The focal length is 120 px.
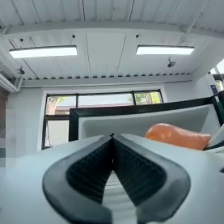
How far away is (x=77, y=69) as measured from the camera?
2.82 metres

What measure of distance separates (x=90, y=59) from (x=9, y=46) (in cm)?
176.2

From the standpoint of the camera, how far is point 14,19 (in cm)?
124.0

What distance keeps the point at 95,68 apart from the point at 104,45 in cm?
81.8

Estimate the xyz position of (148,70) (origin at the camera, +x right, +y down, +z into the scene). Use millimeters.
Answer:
(1041, -1127, 3229)

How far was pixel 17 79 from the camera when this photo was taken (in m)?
2.88

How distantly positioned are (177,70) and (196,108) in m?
3.78

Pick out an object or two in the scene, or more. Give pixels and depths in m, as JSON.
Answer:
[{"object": "carrot", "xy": [178, 136], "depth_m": 0.131}]

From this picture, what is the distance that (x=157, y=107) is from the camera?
0.968 ft

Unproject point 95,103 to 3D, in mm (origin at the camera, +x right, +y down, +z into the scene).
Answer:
(-485, -222, 3515)

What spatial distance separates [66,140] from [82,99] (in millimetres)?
1219

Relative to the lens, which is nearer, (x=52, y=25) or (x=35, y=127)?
(x=52, y=25)

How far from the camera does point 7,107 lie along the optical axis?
9.533 ft

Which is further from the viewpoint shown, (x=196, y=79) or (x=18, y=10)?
(x=196, y=79)

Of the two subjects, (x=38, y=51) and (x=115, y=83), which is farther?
(x=115, y=83)

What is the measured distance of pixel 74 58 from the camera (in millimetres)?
2406

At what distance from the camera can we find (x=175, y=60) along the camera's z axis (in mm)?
2822

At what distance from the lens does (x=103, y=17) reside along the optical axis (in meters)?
1.47
